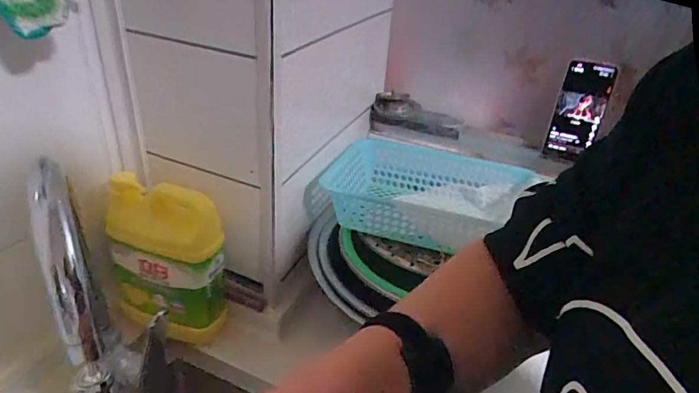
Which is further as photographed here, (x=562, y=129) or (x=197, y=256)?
(x=562, y=129)

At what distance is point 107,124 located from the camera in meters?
0.562

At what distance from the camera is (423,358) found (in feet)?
1.088

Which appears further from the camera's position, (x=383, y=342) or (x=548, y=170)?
(x=548, y=170)

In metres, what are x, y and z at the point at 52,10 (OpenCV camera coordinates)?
(-0.267, -0.167, 0.414)

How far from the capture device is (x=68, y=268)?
12.15 inches

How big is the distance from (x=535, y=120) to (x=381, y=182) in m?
0.278

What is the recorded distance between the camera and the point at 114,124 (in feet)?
1.869

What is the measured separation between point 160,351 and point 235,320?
10.5 centimetres

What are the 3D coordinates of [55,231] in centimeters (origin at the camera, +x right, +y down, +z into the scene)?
(-19.4, 2.3, 30.5)

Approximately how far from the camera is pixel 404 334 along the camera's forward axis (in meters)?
0.335

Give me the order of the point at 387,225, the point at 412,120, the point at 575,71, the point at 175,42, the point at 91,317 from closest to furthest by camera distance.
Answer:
1. the point at 91,317
2. the point at 175,42
3. the point at 387,225
4. the point at 575,71
5. the point at 412,120

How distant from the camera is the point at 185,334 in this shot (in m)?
0.599

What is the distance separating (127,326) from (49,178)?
0.375m

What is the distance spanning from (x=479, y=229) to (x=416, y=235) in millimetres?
80

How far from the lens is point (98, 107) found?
544mm

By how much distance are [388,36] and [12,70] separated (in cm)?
55.0

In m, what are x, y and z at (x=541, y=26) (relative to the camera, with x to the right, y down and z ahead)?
(0.276, -0.244, 0.662)

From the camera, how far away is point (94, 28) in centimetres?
51.2

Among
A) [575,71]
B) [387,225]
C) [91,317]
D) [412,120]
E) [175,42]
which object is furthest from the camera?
[412,120]

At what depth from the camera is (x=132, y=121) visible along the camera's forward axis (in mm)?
589

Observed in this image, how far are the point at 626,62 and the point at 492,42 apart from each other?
196 mm

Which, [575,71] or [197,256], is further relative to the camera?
[575,71]
